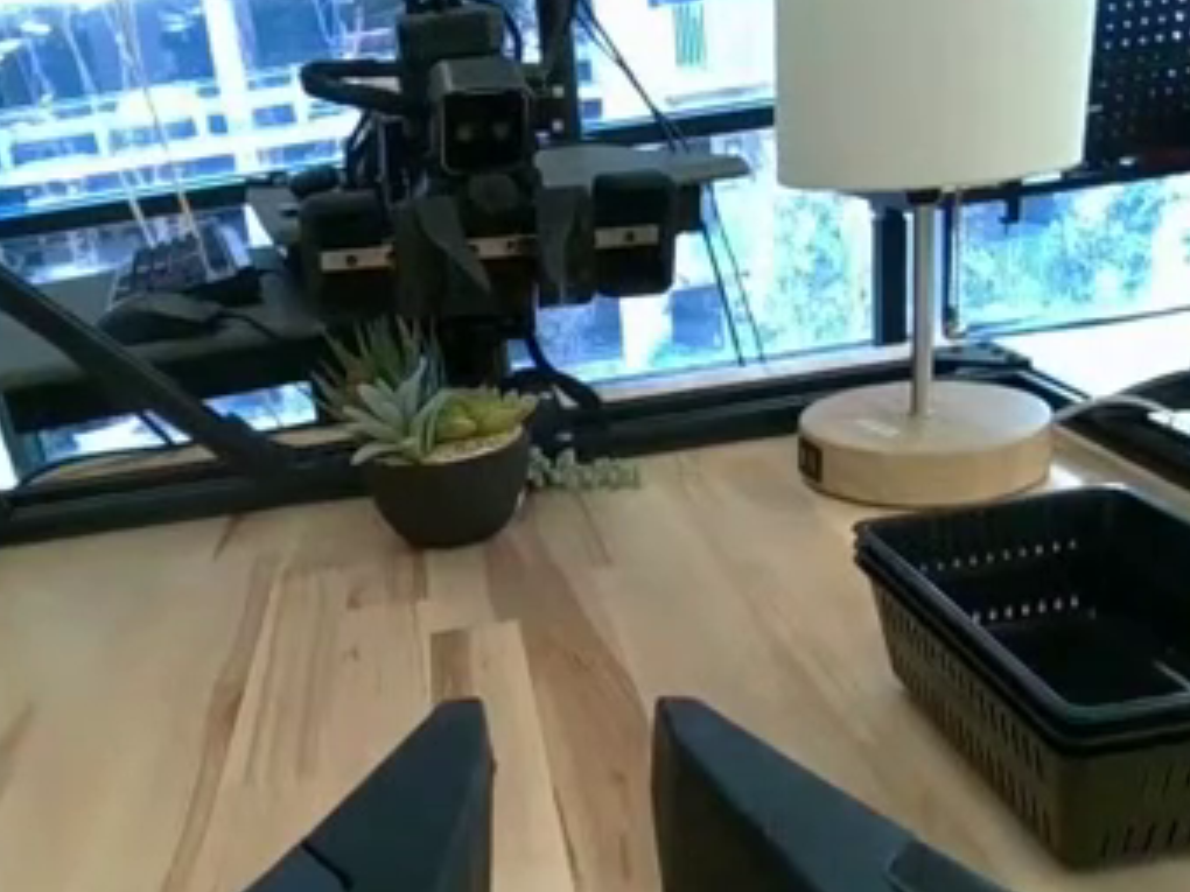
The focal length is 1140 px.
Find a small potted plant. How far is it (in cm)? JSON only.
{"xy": [439, 459], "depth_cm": 62.5}
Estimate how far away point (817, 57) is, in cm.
58.5
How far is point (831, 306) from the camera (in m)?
3.088
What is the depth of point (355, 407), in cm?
64.9
